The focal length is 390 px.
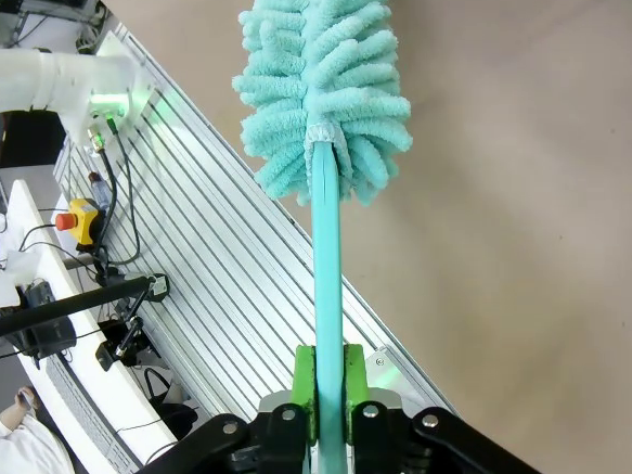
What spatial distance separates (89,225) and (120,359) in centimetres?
29.1

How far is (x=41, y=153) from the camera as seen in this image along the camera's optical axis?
1809mm

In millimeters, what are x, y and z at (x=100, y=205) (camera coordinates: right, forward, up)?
(-454, 738, 70)

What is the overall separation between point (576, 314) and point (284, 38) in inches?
12.34

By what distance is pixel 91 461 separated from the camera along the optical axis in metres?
0.858

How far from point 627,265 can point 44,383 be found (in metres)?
1.314

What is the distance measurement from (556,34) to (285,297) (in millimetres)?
488

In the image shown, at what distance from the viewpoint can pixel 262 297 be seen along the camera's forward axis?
0.600 m

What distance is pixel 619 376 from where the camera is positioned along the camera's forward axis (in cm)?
26.5

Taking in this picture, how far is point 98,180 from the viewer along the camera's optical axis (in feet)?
2.431

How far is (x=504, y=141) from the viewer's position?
0.294 m

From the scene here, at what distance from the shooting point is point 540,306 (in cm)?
29.8

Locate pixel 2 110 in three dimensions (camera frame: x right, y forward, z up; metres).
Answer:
(-0.491, 0.452, 0.208)

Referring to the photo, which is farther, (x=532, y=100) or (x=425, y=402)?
(x=425, y=402)

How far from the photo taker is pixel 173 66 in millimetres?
439

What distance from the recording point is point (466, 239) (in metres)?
0.321

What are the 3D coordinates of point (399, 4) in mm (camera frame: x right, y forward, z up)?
(78, 313, 215)

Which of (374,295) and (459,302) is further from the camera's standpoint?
(374,295)

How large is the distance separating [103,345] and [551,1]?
0.847 meters

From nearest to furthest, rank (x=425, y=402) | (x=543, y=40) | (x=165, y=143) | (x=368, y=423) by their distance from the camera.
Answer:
1. (x=368, y=423)
2. (x=543, y=40)
3. (x=425, y=402)
4. (x=165, y=143)

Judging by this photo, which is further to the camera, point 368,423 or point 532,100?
point 532,100

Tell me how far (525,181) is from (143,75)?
664mm

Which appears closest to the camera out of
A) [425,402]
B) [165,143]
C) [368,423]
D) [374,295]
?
[368,423]
